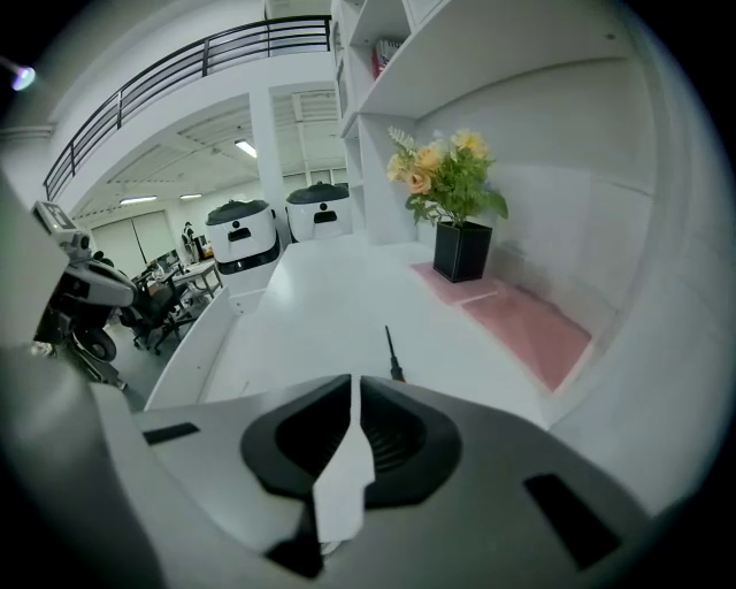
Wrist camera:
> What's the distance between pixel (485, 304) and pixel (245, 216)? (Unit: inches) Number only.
57.3
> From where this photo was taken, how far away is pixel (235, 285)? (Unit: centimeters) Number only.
125.7
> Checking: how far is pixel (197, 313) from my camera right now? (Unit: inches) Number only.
70.5
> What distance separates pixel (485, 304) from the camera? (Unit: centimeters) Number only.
28.5
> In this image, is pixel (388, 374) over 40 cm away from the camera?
no
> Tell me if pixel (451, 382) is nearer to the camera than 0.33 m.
yes
